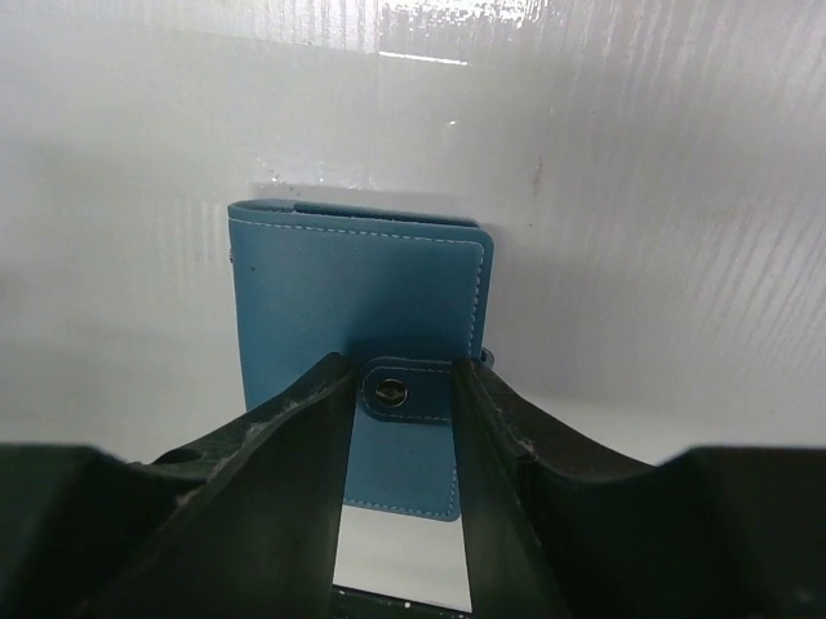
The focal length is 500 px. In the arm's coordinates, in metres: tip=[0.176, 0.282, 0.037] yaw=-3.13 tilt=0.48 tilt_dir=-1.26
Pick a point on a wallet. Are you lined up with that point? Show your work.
Wallet: pixel (382, 289)
Where the gripper would land: (405, 377)
Error right in the image ≈ -0.007 m
Error up in the image ≈ 0.028 m
Image right, in the arm's axes = (cos(yaw), sin(yaw)) = (cos(-3.13), sin(-3.13)) = (-1.000, -0.012)
Image up, in the arm's axes = (-sin(yaw), cos(yaw)) = (0.012, -1.000)
Move = error right * image right + error up * image up = -0.007 * (-1.000, -0.012) + 0.028 * (0.012, -1.000) = (0.007, -0.028) m
Goal = tip + move = (0.176, 0.282) + (0.007, -0.028) = (0.183, 0.254) m
Distance to move = sqrt(0.007^2 + (-0.028)^2) = 0.029 m
Lined up (within 0.02 m)? 0.029 >= 0.02, so no
